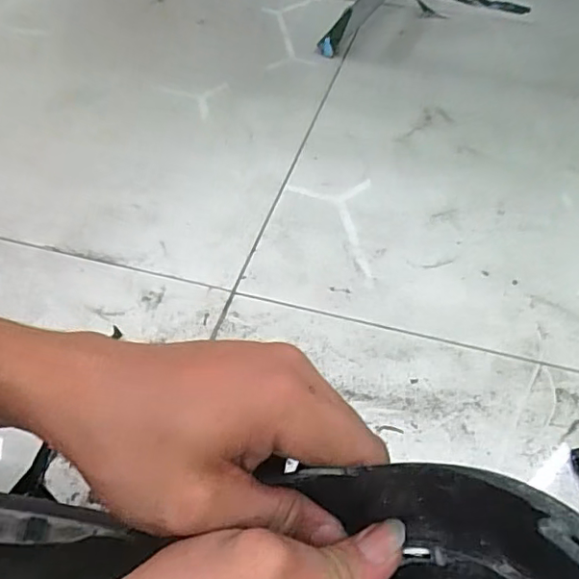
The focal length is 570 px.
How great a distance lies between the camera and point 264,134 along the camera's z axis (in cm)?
70.1

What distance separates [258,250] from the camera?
589 mm

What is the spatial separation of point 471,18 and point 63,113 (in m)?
0.592

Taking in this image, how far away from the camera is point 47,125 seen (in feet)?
2.537

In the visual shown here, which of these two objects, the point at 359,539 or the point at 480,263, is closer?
the point at 359,539

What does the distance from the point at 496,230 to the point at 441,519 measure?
1.460 ft

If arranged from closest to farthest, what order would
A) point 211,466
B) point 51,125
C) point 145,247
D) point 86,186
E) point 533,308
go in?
point 211,466, point 533,308, point 145,247, point 86,186, point 51,125

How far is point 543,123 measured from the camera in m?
0.681

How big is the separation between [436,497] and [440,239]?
42.2 cm

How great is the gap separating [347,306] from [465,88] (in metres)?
0.366

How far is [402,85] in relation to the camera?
29.40 inches

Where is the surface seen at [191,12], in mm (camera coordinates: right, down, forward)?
(-149, -424, 893)

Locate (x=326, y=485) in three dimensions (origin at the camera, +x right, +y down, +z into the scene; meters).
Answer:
(0.014, 0.073, 0.213)

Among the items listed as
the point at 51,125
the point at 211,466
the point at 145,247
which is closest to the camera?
the point at 211,466

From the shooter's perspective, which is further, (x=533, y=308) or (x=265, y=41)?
(x=265, y=41)

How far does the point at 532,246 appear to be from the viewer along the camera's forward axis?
0.574 meters

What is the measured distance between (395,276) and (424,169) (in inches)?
6.37

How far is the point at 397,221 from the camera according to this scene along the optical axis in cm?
60.4

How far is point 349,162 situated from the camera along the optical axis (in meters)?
0.669

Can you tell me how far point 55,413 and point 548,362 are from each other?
42.5 centimetres

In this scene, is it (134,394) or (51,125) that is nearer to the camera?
(134,394)

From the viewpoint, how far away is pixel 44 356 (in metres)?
0.226

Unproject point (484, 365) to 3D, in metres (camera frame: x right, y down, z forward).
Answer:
(0.172, 0.067, 0.498)
